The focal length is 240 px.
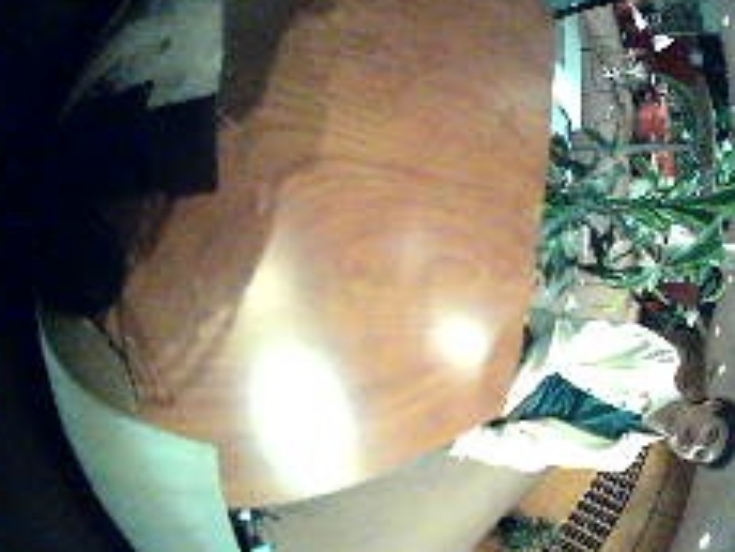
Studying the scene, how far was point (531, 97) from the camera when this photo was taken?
17.9 centimetres

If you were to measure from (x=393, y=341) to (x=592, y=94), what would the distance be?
126.54 inches

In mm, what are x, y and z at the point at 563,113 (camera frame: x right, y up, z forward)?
(395, 374, 340)

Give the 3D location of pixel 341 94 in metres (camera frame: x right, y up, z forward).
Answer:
(-0.025, 0.108, 0.132)

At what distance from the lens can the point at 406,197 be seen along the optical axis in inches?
6.37

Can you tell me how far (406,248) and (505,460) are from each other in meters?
0.69

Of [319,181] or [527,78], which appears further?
[527,78]

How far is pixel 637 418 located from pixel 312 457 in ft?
2.44

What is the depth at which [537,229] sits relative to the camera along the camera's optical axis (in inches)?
8.70

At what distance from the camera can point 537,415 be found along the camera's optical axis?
1.605ft

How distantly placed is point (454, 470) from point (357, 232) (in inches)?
85.43

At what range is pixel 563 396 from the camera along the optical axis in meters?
0.45

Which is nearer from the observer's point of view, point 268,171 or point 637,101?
point 268,171

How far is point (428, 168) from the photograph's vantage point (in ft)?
0.53

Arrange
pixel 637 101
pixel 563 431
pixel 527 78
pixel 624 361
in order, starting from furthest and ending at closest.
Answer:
1. pixel 637 101
2. pixel 563 431
3. pixel 624 361
4. pixel 527 78

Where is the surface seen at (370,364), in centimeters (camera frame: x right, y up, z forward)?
(0.0, -6.4, 17.8)

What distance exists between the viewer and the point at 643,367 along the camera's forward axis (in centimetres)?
29.9

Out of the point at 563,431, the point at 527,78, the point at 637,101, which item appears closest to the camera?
the point at 527,78

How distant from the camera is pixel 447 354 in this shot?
0.671 ft

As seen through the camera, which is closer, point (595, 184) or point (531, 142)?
point (531, 142)

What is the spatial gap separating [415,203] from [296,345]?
0.399 ft

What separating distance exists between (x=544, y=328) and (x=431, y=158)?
54.3 centimetres

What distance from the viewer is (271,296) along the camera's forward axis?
146mm
